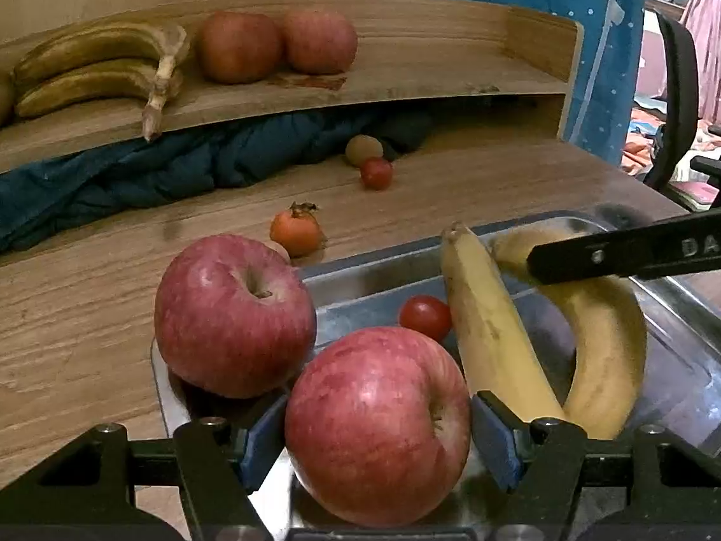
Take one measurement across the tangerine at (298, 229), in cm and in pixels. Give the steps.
Actual size ≈ 3.0 cm
Endpoints: (270, 238), (319, 224)
Apparent size = √((319 − 270)² + (238 − 224)²) = 51 px
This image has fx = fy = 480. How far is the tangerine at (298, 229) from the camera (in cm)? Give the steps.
Distance from the camera = focal length × actual size ÷ apparent size = 480 × 3.0 ÷ 51 = 28.2 cm
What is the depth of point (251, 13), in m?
0.328
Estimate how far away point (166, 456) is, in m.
0.086
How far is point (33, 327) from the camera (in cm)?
21.3
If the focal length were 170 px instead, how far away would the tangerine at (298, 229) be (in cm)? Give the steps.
Distance from the camera = focal length × actual size ÷ apparent size = 170 × 3.0 ÷ 51 = 10.0 cm
